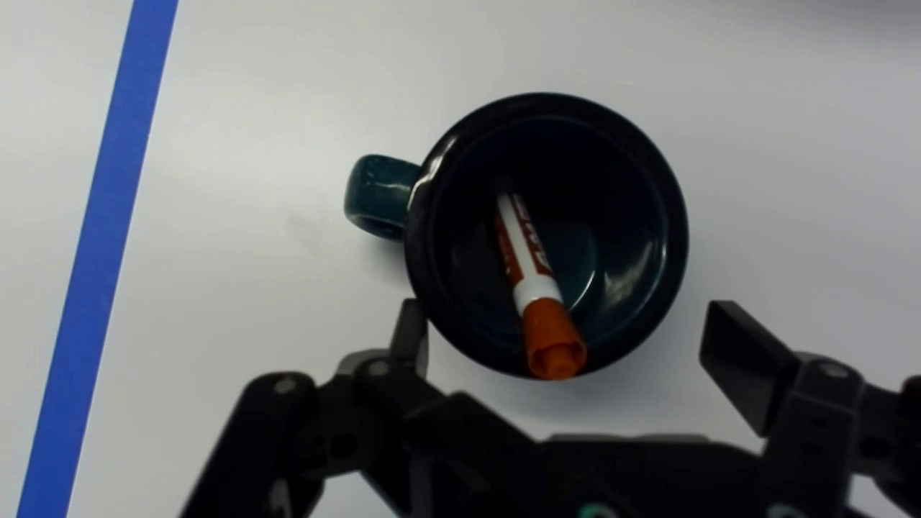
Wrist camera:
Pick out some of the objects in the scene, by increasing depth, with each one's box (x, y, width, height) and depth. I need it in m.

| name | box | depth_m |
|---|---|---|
| orange dry-erase marker | [495, 188, 91, 192] | 0.168 |
| dark teal mug | [345, 94, 344, 284] | 0.236 |

